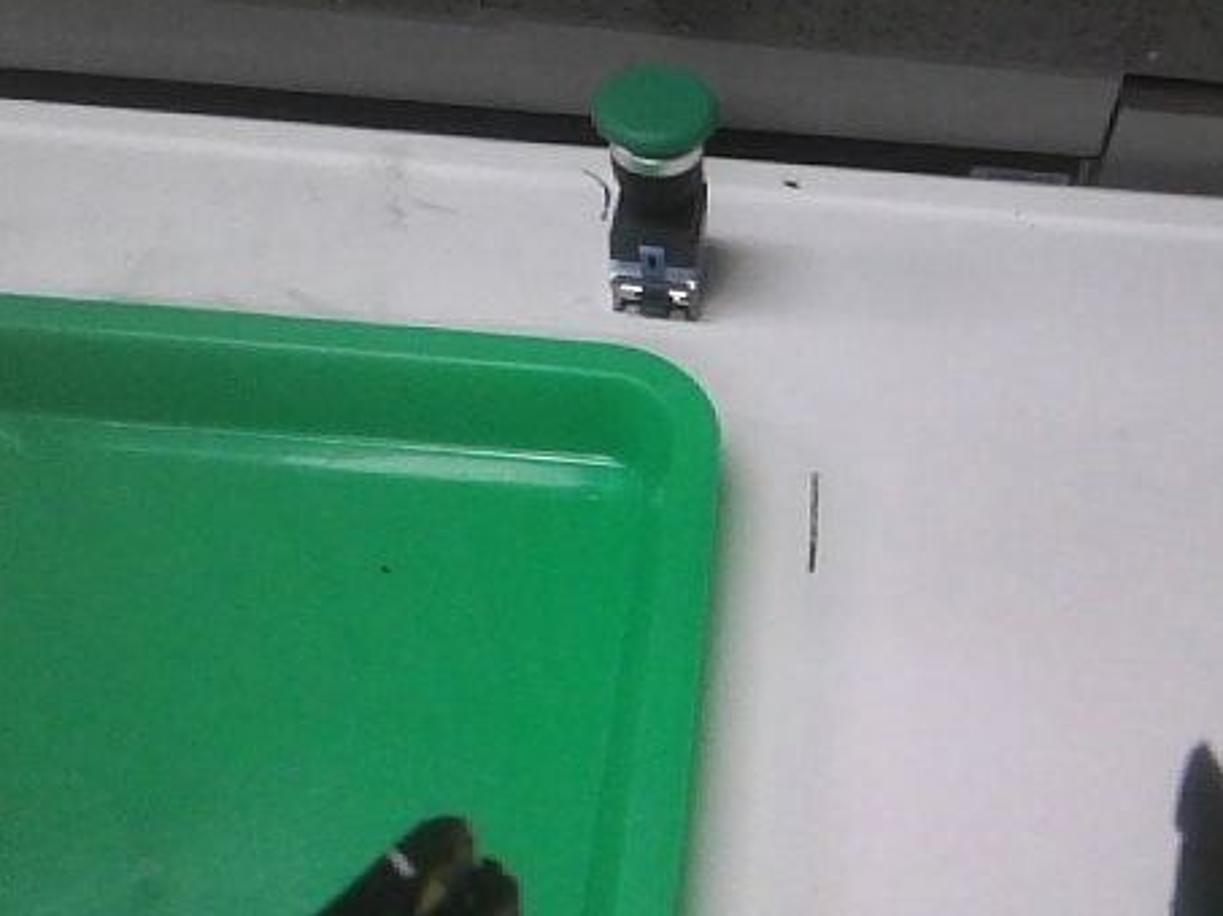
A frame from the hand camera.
how wide would u say the green button is
Reply in plain English. The width across the green button works out to 3.6 cm.
